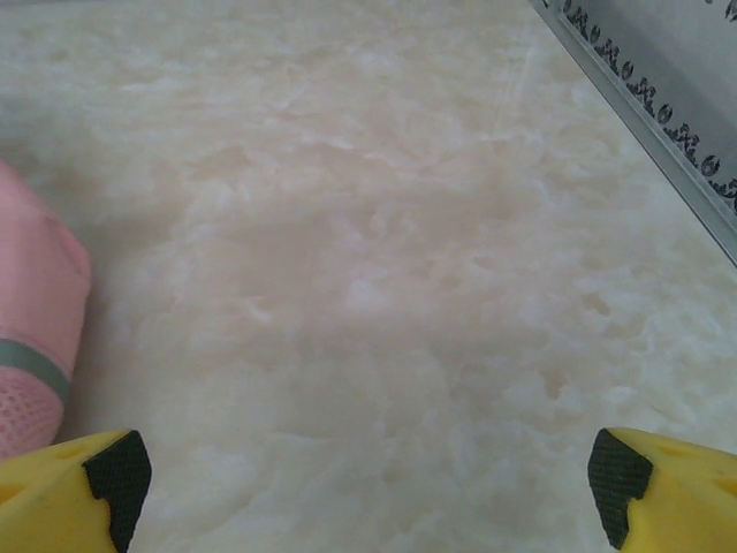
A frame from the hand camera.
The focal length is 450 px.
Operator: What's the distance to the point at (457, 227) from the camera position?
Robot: roughly 23.9 centimetres
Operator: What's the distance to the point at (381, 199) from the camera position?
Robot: roughly 25.0 centimetres
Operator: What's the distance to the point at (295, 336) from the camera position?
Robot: roughly 20.3 centimetres
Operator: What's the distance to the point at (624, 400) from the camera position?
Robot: roughly 18.8 centimetres
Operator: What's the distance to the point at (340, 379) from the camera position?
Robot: roughly 19.2 centimetres
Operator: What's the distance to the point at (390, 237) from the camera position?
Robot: roughly 23.5 centimetres
